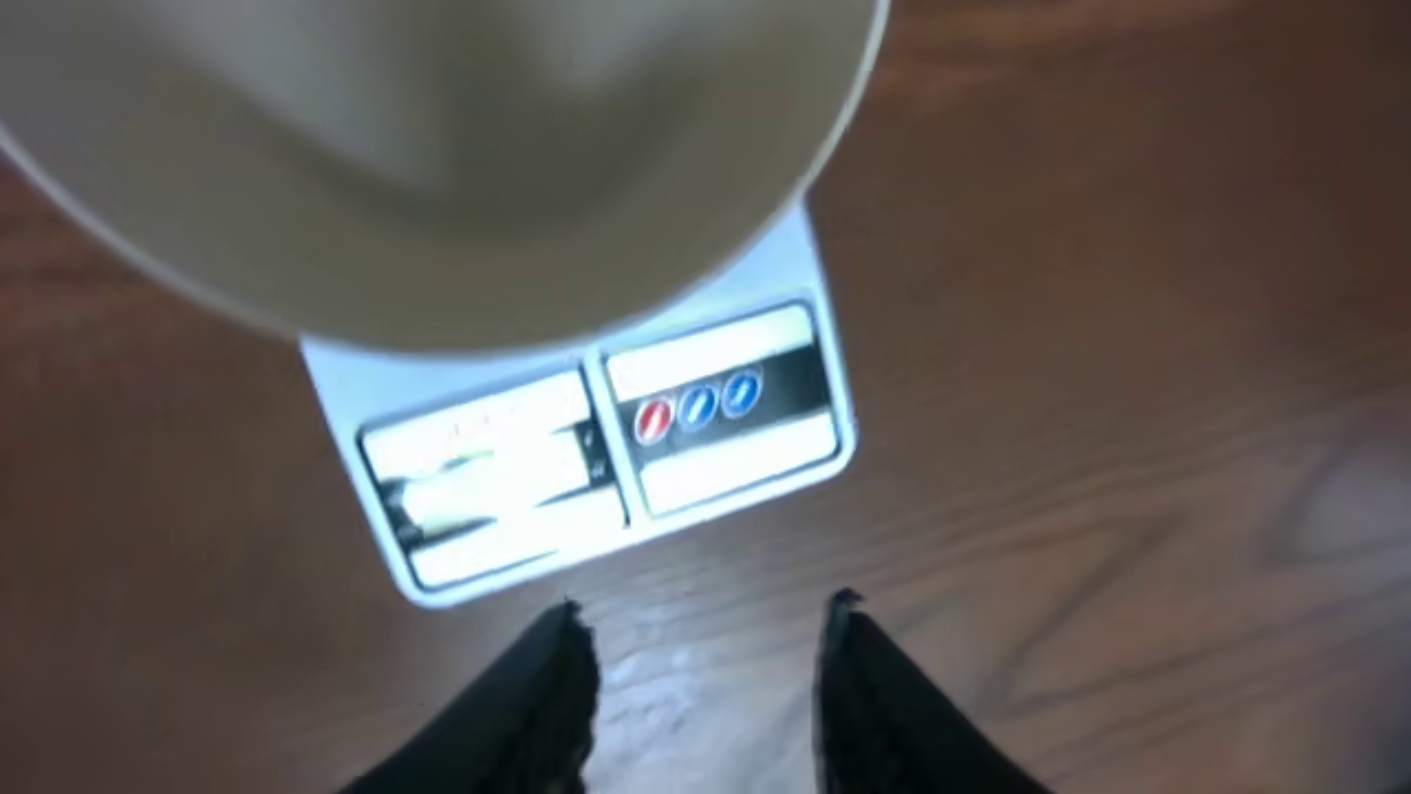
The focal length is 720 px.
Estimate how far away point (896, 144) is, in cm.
24.6
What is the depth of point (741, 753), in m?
0.259
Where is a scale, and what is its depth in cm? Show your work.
Position in the image: (541, 455)
Opposite edges: (350, 479), (838, 349)
Span in pixels = √((838 − 350)² + (479 − 349)²) = 505 px
Actual span ≈ 15.2 cm
Depth = focal length × actual span / span in pixels = 720 × 15.2 / 505 = 21.7 cm
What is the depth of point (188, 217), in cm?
13.1
